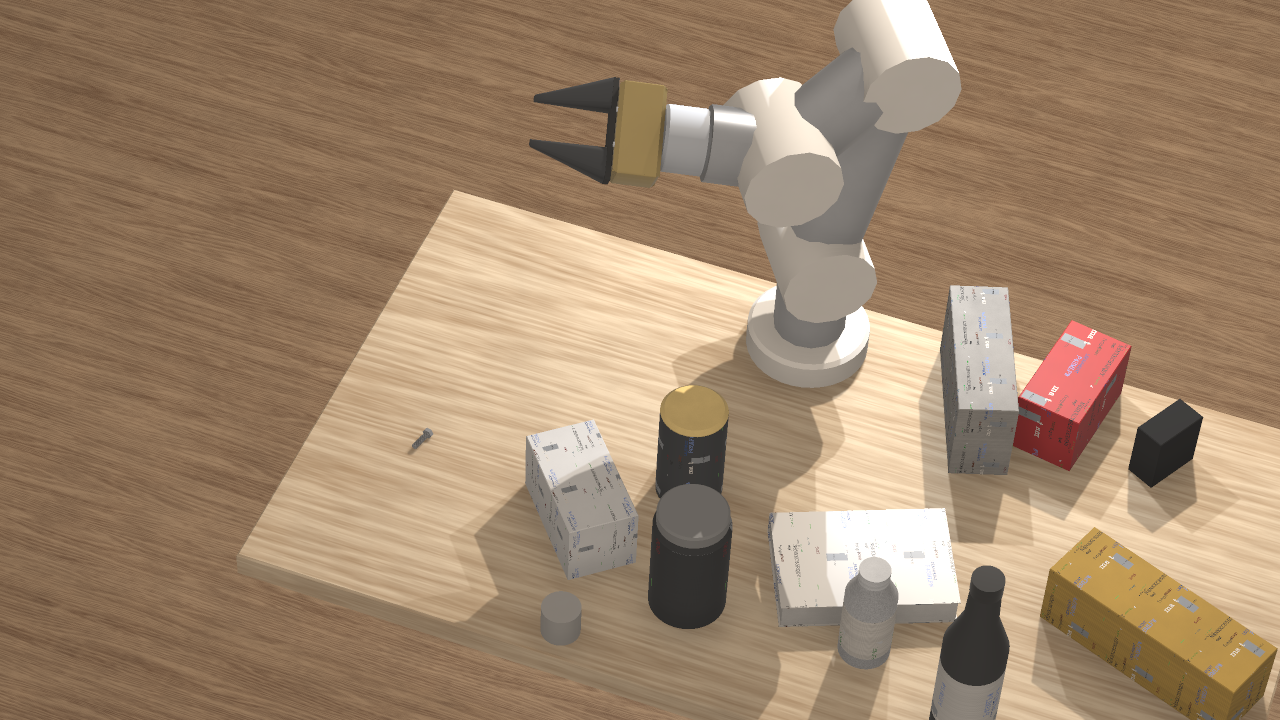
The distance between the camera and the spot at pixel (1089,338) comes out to 3.20 m.
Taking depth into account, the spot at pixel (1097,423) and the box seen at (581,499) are 0.55 m apart.
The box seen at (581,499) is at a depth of 3.04 m.
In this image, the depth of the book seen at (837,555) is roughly 3.06 m.
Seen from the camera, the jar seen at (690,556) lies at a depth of 2.94 m.
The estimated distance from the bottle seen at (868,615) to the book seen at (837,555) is 0.13 m.
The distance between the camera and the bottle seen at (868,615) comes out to 2.94 m.
